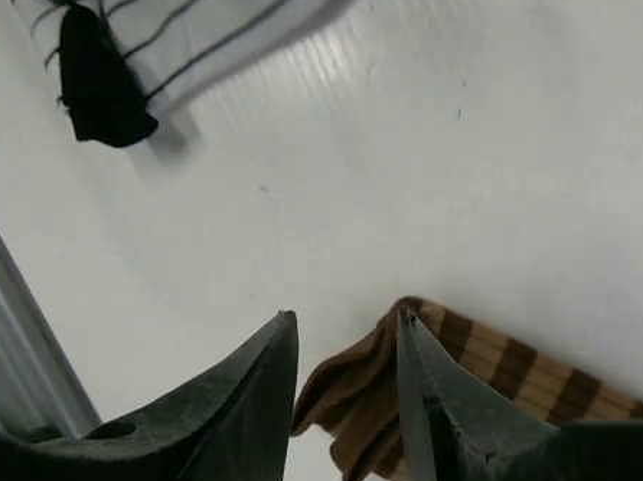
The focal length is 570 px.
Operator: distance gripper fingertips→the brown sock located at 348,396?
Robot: 8 centimetres
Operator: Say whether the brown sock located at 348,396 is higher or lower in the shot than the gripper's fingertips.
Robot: lower
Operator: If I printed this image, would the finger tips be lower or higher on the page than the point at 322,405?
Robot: higher
